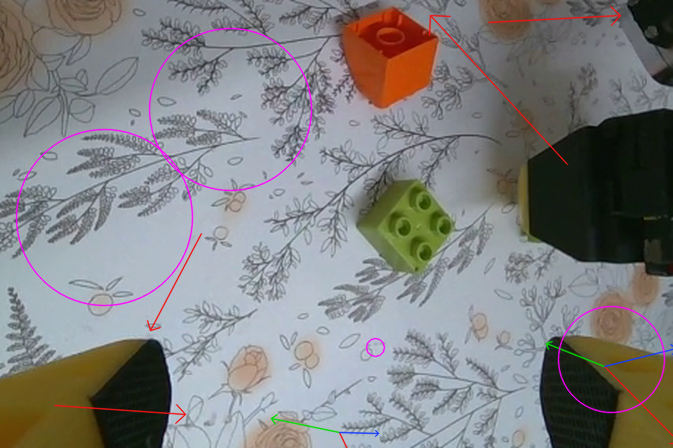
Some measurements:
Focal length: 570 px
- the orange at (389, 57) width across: 4.3 cm.
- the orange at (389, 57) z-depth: 24.6 cm.
